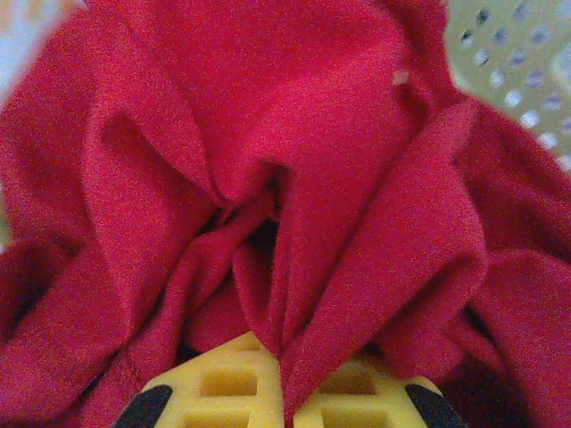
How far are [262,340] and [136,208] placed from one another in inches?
1.74

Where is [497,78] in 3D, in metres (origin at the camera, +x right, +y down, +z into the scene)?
(0.126, -0.080, 0.203)

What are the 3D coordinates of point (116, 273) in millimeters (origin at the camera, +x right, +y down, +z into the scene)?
(-41, 14, 86)

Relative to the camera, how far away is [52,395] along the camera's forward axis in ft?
0.31

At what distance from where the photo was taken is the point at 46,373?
9.6cm

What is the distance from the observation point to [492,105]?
212mm

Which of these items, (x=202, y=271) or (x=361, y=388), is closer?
(x=361, y=388)

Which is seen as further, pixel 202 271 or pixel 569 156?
pixel 569 156

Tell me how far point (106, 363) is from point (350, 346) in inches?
2.89

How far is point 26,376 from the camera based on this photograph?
0.10 meters

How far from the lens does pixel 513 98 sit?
7.87 inches

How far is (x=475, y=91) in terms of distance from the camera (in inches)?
8.53

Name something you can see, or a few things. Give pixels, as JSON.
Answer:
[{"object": "red t-shirt", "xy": [294, 160]}]

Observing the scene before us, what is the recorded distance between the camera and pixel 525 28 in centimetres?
17.8

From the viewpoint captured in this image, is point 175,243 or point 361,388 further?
point 175,243

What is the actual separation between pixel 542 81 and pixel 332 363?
20.0 centimetres

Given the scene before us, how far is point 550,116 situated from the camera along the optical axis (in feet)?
0.61

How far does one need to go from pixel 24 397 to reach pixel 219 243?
6.8cm
